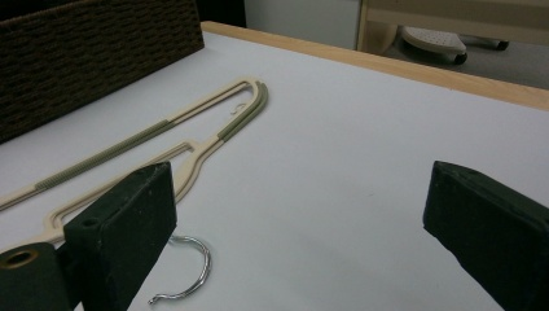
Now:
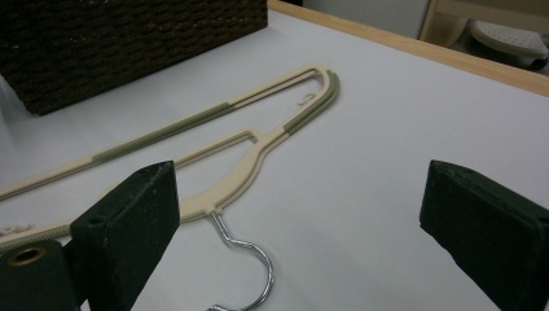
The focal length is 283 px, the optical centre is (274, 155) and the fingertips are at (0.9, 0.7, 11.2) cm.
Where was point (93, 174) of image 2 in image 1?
[37, 201]
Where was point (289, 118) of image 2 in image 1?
[223, 127]
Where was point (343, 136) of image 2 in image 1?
[272, 137]
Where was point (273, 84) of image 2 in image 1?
[209, 99]
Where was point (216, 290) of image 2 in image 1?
[159, 282]
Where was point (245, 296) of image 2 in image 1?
[184, 283]
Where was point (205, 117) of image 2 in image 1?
[146, 135]
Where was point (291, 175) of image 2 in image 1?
[226, 176]
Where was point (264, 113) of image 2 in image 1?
[201, 125]
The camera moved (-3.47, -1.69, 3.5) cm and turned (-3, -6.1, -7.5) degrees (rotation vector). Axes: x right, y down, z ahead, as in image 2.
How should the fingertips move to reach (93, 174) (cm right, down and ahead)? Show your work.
Same point in image 1: (37, 201)
Lens distortion: small
Without the rotation = (37, 201) rotated by (3, 6.1, 7.5) degrees = (82, 156)
Parallax in y = 156 - 174 = -18 px
Pixels from centre = 156 - 155 = 1 px
Depth = (focal length * move down - pixels from centre * move ahead) / parallax = (283 * (-1.69) - 1 * 3.5) / (-18) = (-478.27 - 3.5) / (-18) = -481.77 / (-18) = 26.8 cm
Right of the camera: about -17.3 cm
Down from the camera: about 1.8 cm
From the fingertips = (right, down, depth) - fingertips = (-17.3, 1.8, 26.8) - (0.9, 0.7, 11.2) = (-18.2, 1.1, 15.6) cm
Between the fingers? no
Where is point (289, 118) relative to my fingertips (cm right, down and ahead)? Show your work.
Same point in image 1: (223, 127)
Lens distortion: small
Without the rotation = (223, 127) rotated by (3, 6.1, 7.5) degrees = (258, 108)
Parallax in x = 258 - 289 = -31 px
Pixels from centre = 258 - 274 = -16 px
Depth = (focal length * move right - pixels from centre * move ahead) / parallax = (283 * (-3.47) - (-16) * 3.5) / (-31) = (-982.01 - (-56)) / (-31) = -926.01 / (-31) = 29.9 cm
Right of the camera = (x - centre x) * depth / focal length = (289 - 274) * 29.9 / 283 = 1.6 cm
Down from the camera = (y - centre y) * depth / focal length = (118 - 155) * 29.9 / 283 = -3.9 cm
From the fingertips = (right, down, depth) - fingertips = (1.6, -3.9, 29.9) - (0.9, 0.7, 11.2) = (0.7, -4.6, 18.7) cm
Between the fingers? no
